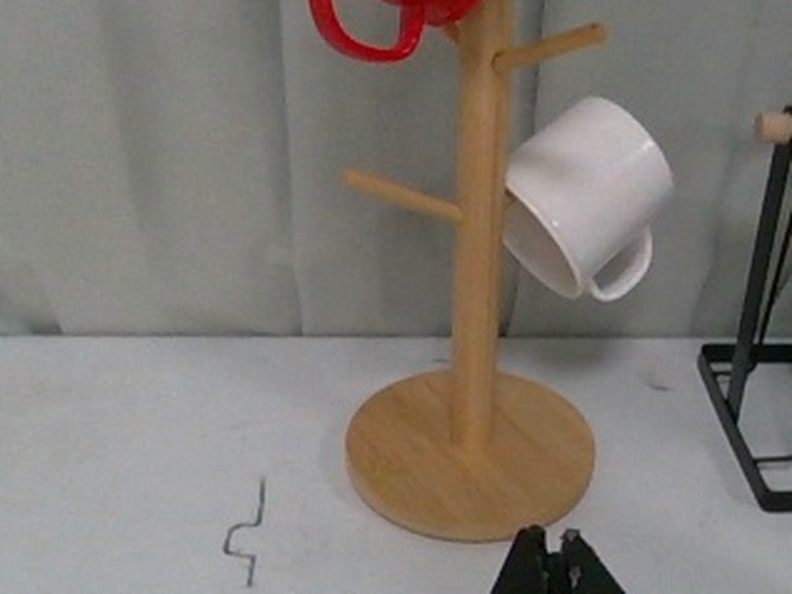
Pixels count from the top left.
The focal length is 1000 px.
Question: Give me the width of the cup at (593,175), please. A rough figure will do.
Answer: 86 millimetres.

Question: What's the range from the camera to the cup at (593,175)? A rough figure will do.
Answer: 437 millimetres.

